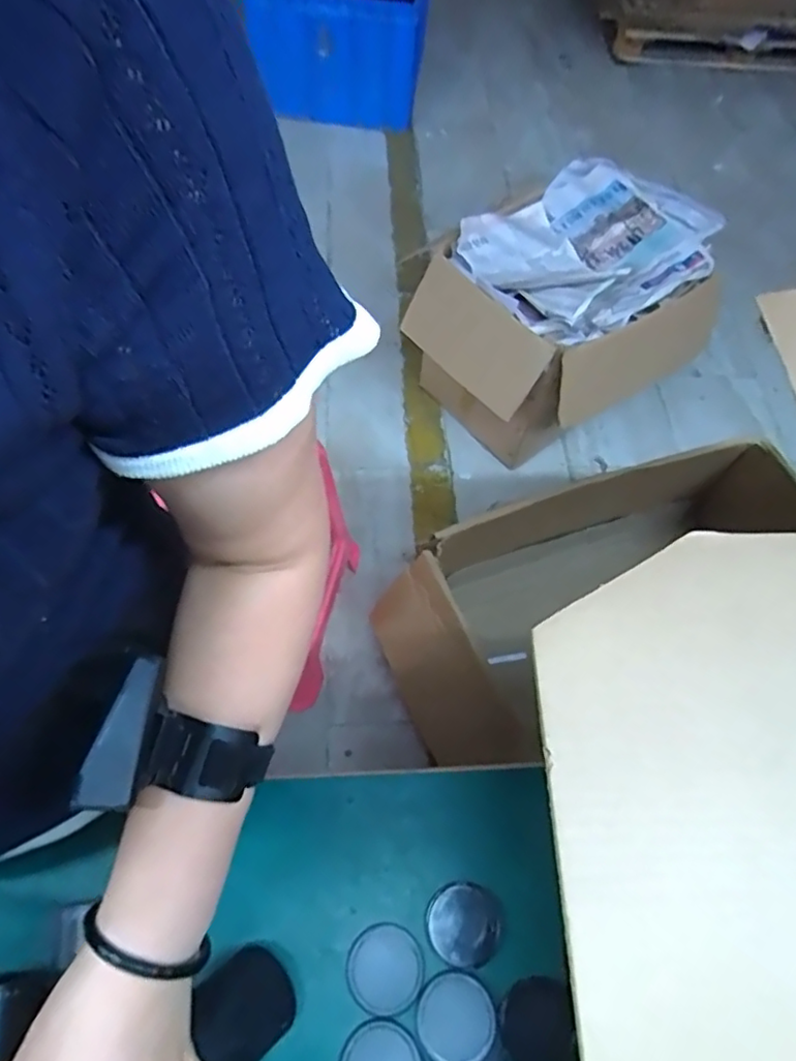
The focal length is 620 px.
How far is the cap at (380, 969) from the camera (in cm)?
41.9
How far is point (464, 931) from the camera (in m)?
0.428
